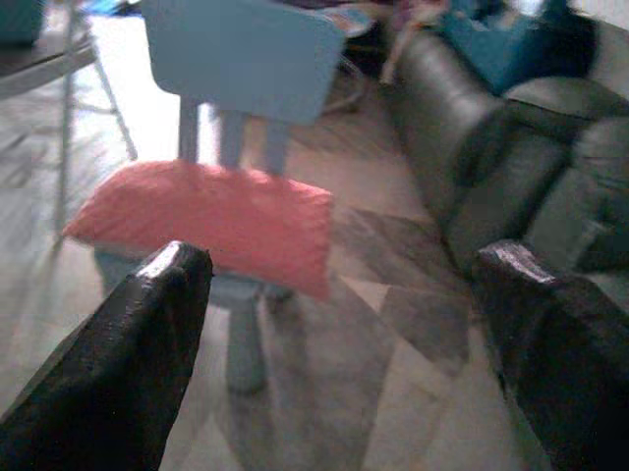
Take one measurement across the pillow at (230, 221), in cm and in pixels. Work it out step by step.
True size ≈ 41.0 cm
Edge pixels: (97, 191), (329, 244)
Size in pixels = √((329 - 97)² + (244 - 191)²) = 238 px
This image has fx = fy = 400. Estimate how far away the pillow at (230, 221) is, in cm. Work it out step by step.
Depth = focal length × true size / size in pixels = 400 × 41.0 / 238 = 68.9 cm
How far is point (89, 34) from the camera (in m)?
1.017
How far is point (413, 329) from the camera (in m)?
1.003
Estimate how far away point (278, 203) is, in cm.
71.7
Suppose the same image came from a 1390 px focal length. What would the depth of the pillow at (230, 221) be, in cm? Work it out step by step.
Depth = focal length × true size / size in pixels = 1390 × 41.0 / 238 = 239.5 cm
